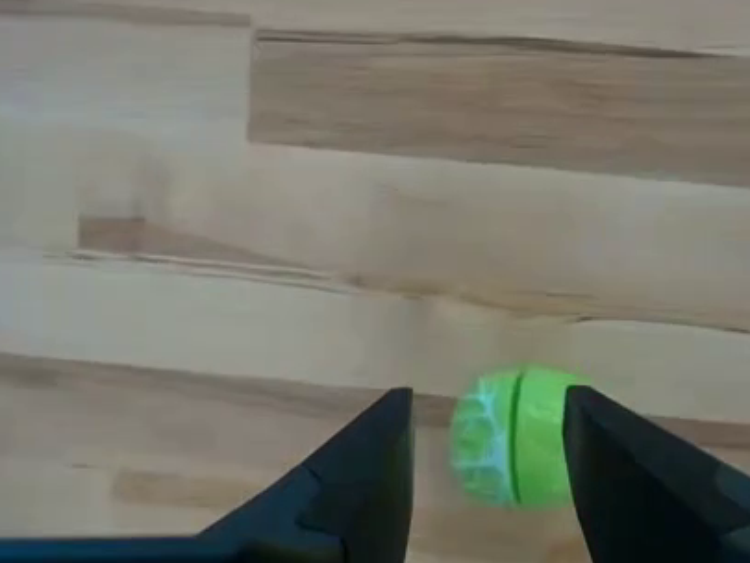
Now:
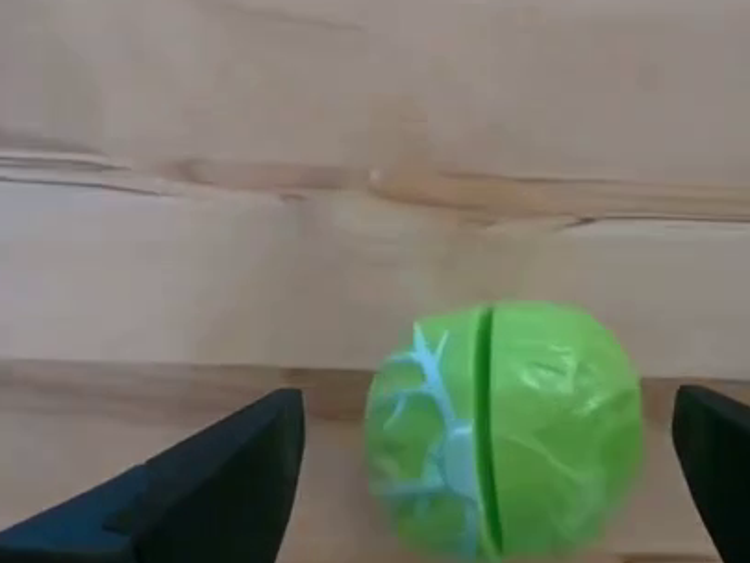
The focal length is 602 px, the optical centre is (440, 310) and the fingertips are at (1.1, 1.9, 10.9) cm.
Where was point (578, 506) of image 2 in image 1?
[558, 480]
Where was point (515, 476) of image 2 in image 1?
[527, 462]
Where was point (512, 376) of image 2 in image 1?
[527, 411]
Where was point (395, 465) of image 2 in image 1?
[466, 452]
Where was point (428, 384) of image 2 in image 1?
[485, 413]
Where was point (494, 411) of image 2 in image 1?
[518, 428]
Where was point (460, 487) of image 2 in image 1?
[498, 466]
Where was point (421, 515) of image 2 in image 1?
[476, 479]
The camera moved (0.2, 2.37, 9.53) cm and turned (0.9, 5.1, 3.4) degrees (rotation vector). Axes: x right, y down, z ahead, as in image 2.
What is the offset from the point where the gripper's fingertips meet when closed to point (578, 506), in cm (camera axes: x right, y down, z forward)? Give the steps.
Same point in image 1: (558, 480)
Lens distortion: small
With the camera's turn undone = (558, 480) rotated by (-0.9, -5.1, -3.4) degrees = (514, 482)
Parallax in x = 514 - 578 = -64 px
Pixels from centre = 514 - 440 = 74 px
Depth = (focal length * move right - pixels from centre * move ahead) / parallax = (602 * 0.2 - 74 * 9.53) / (-64) = (120.4 - 705.22) / (-64) = -584.82 / (-64) = 9.1 cm
Right of the camera = (x - centre x) * depth / focal length = (578 - 440) * 9.1 / 602 = 2.1 cm
Down from the camera = (y - centre y) * depth / focal length = (506 - 310) * 9.1 / 602 = 3.0 cm
Offset = (right, down, depth) - fingertips = (2.1, 3.0, 9.1) - (1.1, 1.9, 10.9) = (1.0, 1.1, -1.8) cm
Between the fingers? yes
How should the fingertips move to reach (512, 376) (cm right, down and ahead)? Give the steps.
Same point in image 1: (527, 411)
Lens distortion: small
With the camera's turn undone = (527, 411) rotated by (-0.9, -5.1, -3.4) degrees = (479, 416)
Parallax in y = 416 - 376 = 40 px
Pixels from centre = 416 - 310 = 106 px
Depth = (focal length * move down - pixels from centre * move ahead) / parallax = (602 * 2.37 - 106 * 9.53) / 40 = (1426.74 - 1010.18) / 40 = 416.56 / 40 = 10.4 cm
Right of the camera = (x - centre x) * depth / focal length = (512 - 440) * 10.4 / 602 = 1.2 cm
Down from the camera = (y - centre y) * depth / focal length = (376 - 310) * 10.4 / 602 = 1.1 cm
Offset = (right, down, depth) - fingertips = (1.2, 1.1, 10.4) - (1.1, 1.9, 10.9) = (0.1, -0.8, -0.5) cm
Between the fingers? yes
